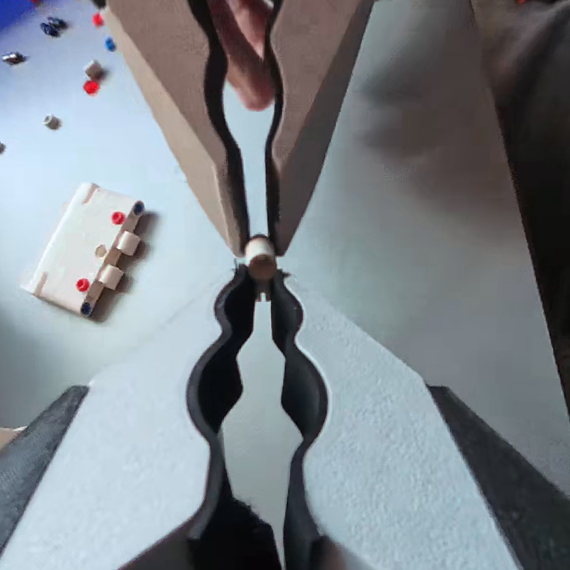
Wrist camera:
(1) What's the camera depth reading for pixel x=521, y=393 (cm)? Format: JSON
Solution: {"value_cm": 14.2}
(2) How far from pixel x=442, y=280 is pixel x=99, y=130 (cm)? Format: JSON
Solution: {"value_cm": 20.3}
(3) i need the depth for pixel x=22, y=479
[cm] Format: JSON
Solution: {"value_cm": 7.5}
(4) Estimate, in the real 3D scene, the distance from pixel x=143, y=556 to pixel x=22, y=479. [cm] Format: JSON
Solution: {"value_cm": 2.4}
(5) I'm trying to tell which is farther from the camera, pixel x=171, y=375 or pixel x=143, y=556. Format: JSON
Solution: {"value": "pixel x=171, y=375"}
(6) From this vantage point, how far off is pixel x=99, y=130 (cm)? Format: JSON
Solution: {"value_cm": 28.9}
